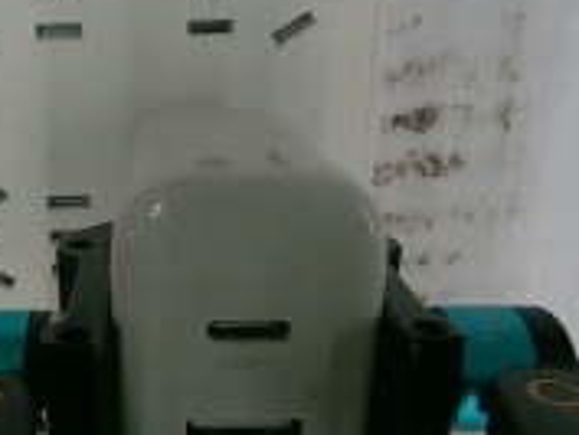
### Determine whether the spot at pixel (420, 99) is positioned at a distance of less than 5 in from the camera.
Nope.

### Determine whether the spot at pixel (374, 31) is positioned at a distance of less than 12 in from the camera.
Yep.

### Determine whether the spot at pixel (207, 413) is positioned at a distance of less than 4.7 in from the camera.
Yep.

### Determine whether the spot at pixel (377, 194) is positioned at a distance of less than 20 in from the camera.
Yep.

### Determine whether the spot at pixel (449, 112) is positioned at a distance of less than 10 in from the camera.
Yep.

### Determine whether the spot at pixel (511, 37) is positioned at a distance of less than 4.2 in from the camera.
Nope.

